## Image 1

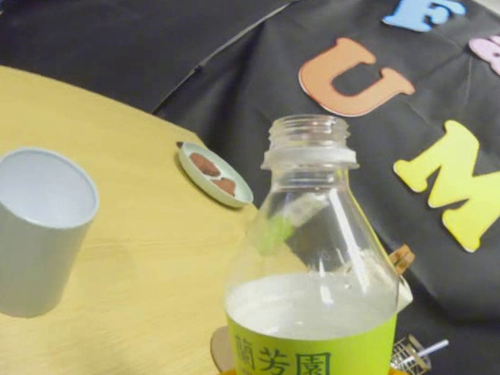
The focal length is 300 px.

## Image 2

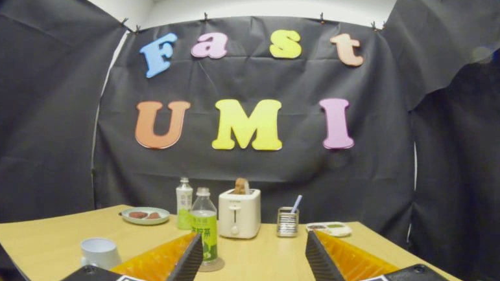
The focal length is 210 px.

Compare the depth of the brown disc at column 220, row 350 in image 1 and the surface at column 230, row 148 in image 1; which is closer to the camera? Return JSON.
{"value": "brown disc at column 220, row 350 in image 1"}
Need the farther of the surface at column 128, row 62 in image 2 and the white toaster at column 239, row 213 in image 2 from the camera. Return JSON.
{"value": "surface at column 128, row 62 in image 2"}
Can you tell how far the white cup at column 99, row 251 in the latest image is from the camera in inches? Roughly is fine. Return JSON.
{"value_in": 9}
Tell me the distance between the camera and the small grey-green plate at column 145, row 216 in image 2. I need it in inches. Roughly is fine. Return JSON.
{"value_in": 29}
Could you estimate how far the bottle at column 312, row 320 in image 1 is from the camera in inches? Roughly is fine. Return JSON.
{"value_in": 3}
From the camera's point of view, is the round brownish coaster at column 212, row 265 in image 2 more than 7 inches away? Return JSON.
{"value": true}
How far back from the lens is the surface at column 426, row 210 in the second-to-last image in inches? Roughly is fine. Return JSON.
{"value_in": 26}
